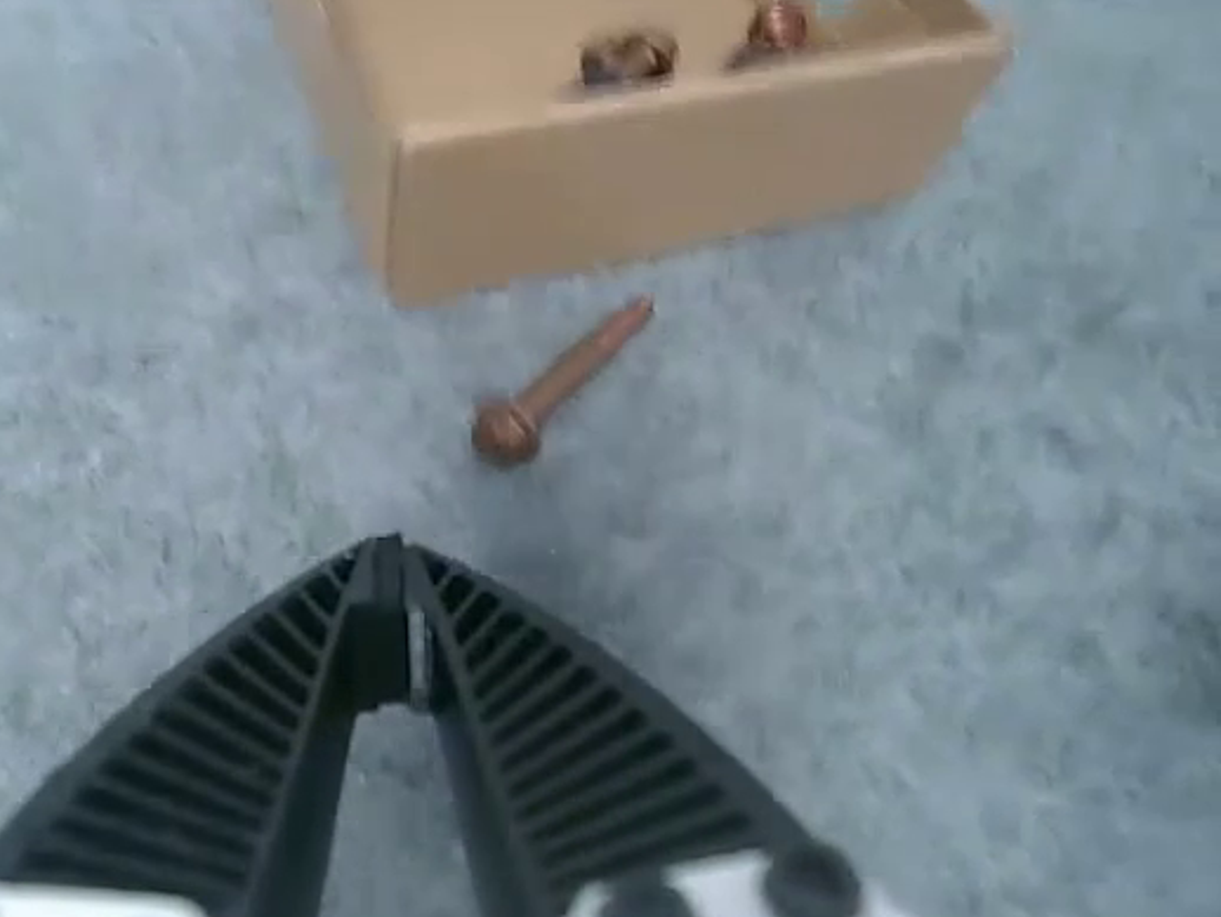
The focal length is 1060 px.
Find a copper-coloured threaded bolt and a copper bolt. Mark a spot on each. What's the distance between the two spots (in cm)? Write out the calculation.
Copper-coloured threaded bolt: at (621, 57), depth ~ 36.0 cm
Copper bolt: at (505, 432), depth ~ 27.6 cm
Offset across the image ~ 13.0 cm
Depth offset = 36.0 - 27.6 = 8.4 cm
Total distance = sqrt(offset across the image**2 + depth offset**2) = sqrt(13.0**2 + 8.4**2) = 15.5 cm
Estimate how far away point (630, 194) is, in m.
0.310
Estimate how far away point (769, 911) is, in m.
0.071
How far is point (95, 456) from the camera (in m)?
0.274
